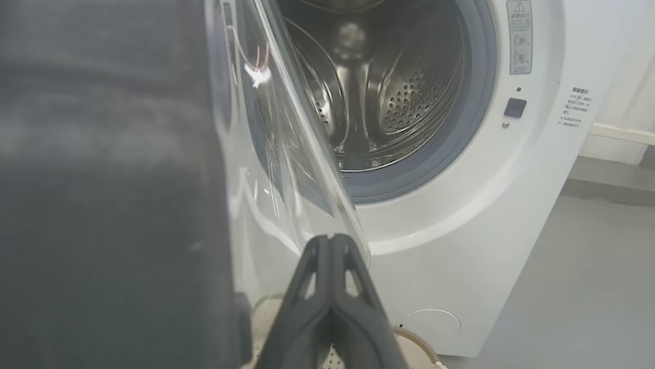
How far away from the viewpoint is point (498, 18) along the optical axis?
427mm

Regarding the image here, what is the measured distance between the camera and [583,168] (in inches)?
55.41

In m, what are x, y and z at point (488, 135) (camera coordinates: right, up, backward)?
(0.206, 0.062, -0.490)

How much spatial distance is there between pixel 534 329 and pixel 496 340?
10.5 cm

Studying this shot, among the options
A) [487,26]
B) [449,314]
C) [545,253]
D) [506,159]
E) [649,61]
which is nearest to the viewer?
[487,26]

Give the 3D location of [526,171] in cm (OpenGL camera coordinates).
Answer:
(25.6, 1.7, -48.8)

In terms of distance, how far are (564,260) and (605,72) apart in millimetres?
739

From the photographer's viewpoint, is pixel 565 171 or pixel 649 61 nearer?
pixel 565 171

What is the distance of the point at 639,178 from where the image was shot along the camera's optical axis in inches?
54.98

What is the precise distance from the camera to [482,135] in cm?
49.1

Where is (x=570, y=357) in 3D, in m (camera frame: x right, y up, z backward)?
(0.478, -0.340, -0.720)

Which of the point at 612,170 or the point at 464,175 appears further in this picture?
the point at 612,170

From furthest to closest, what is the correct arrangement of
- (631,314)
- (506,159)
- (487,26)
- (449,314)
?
(631,314) → (449,314) → (506,159) → (487,26)

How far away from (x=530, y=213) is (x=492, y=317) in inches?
7.96

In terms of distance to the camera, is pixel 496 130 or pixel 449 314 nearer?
pixel 496 130

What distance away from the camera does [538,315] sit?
814 mm

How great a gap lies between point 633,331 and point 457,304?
0.524 m

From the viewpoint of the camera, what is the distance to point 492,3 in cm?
42.2

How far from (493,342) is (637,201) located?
1036mm

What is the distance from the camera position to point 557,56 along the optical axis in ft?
1.421

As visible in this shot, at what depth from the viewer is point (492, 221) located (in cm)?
52.6

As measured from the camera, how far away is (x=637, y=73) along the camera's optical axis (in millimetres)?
1311

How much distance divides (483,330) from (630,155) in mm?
1371
